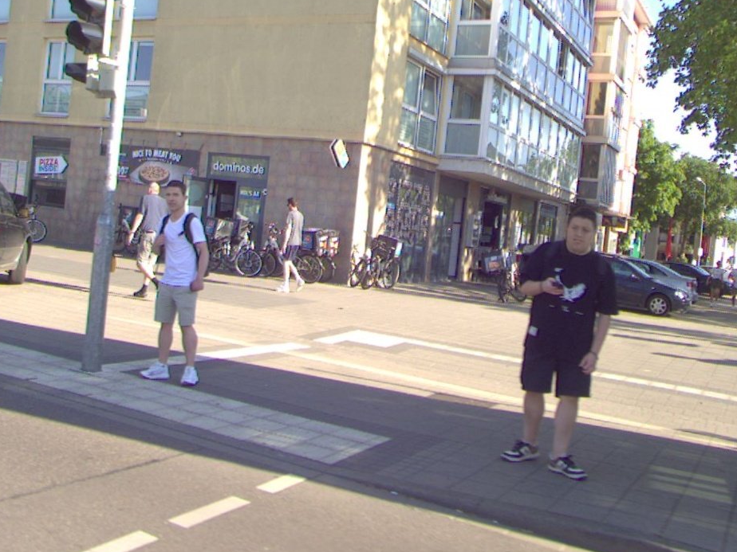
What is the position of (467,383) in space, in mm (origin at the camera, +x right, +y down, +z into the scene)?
(1101, 1135, 8728)

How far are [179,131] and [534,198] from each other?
1555cm

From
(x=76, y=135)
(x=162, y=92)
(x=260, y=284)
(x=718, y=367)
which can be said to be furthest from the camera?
(x=76, y=135)

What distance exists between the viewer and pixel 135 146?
21.6m

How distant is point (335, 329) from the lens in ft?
38.8

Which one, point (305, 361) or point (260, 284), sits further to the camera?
point (260, 284)

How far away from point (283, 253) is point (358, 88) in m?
4.74

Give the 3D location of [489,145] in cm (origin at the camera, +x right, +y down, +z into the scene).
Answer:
(343, -358, 2210)

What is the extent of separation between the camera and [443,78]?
72.3 ft

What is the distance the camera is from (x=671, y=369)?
11.0m

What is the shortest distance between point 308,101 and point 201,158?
3.53 m

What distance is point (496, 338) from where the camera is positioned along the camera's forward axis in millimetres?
12460

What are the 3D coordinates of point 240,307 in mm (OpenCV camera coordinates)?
(-2144, 498, 13319)

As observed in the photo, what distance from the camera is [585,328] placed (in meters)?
5.16

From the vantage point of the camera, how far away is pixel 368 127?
1827cm

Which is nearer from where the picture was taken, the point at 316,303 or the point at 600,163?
the point at 316,303

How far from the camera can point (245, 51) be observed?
19748 mm

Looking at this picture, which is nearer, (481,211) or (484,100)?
(484,100)

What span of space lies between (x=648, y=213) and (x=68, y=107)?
152ft

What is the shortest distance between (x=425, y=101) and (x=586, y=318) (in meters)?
17.6

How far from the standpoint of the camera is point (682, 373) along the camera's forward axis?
35.0 ft

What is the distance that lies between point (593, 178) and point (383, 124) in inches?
806

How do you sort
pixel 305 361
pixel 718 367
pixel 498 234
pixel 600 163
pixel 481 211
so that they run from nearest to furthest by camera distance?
pixel 305 361 < pixel 718 367 < pixel 481 211 < pixel 498 234 < pixel 600 163
